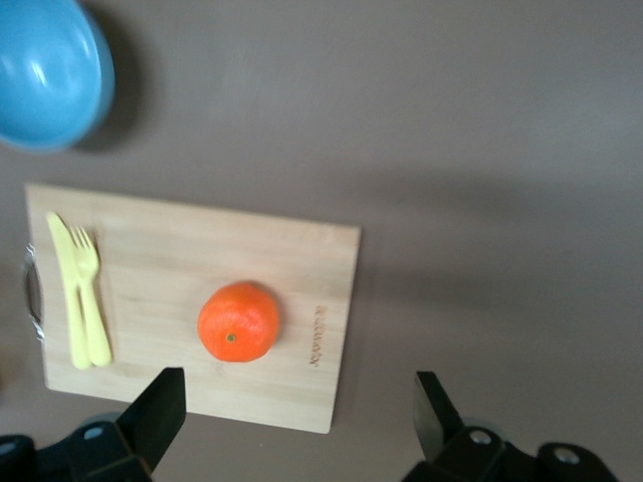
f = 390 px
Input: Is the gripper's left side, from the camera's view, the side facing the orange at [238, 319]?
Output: yes
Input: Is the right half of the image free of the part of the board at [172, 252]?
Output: yes
